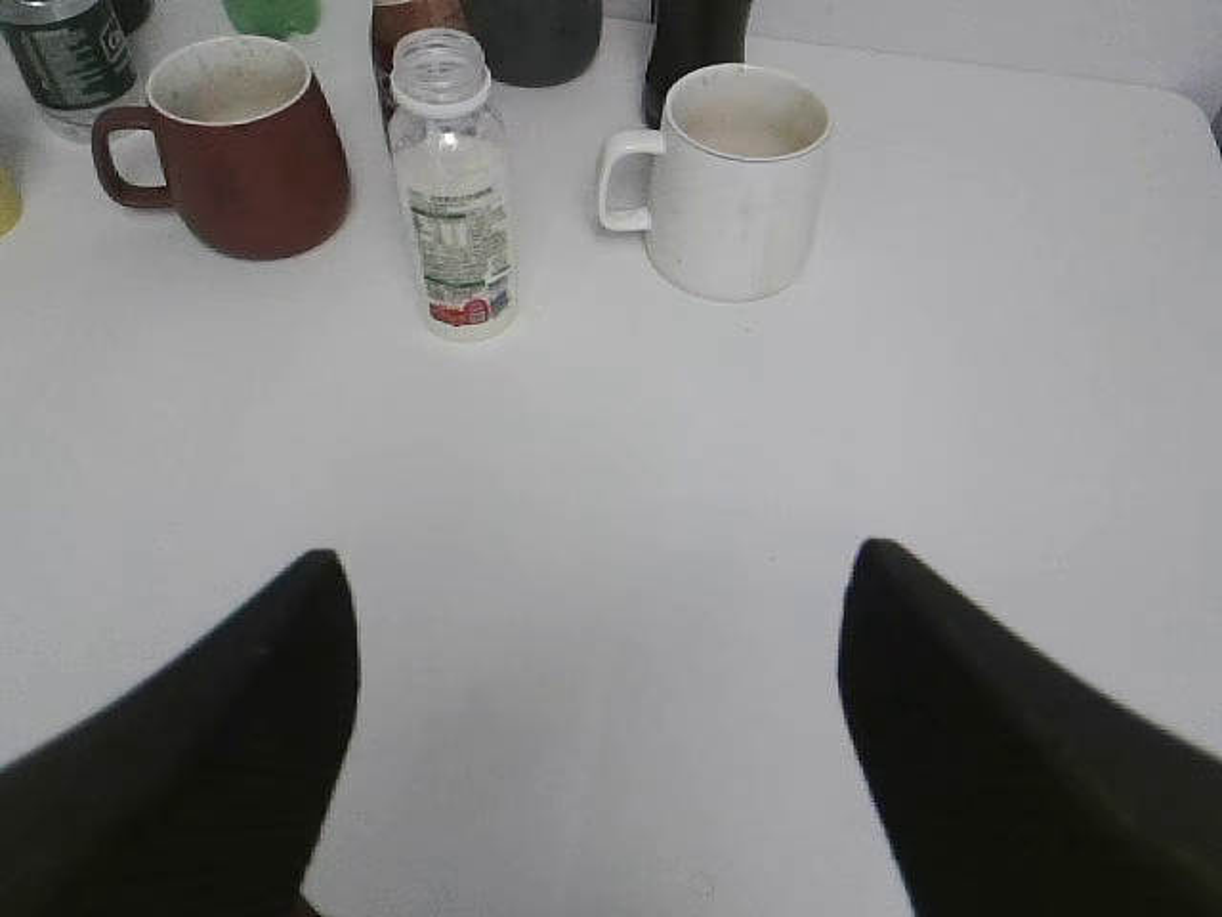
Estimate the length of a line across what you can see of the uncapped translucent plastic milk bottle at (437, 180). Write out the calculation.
True size ≈ 4.6 cm
Opposite edges: (397, 186), (505, 172)
Apparent size = √((505 - 397)² + (186 - 172)²) = 109 px
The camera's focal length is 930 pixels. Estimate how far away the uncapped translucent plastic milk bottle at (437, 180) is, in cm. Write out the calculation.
Distance from the camera = focal length × true size / apparent size = 930 × 4.6 / 109 = 39.2 cm
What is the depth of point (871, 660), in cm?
11.0
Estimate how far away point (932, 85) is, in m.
0.615
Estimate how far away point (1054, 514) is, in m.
0.412
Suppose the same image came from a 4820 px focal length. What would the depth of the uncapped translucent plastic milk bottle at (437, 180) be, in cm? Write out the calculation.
Distance from the camera = focal length × true size / apparent size = 4820 × 4.6 / 109 = 203.4 cm
